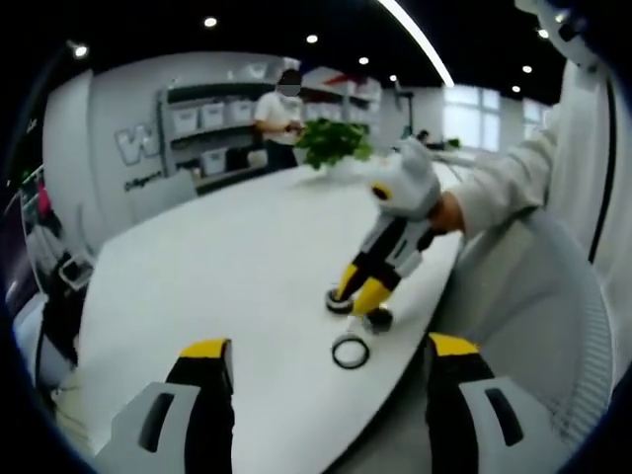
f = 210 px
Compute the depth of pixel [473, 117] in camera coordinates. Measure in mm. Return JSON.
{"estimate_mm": 3175}
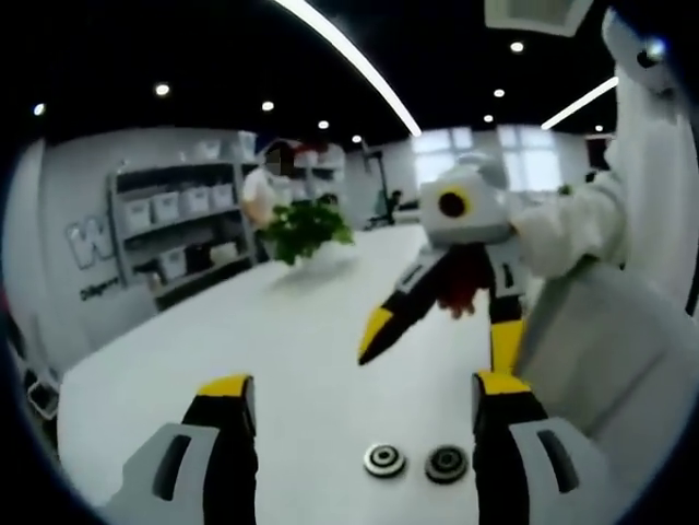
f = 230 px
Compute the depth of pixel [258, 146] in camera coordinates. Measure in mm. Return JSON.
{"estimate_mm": 3077}
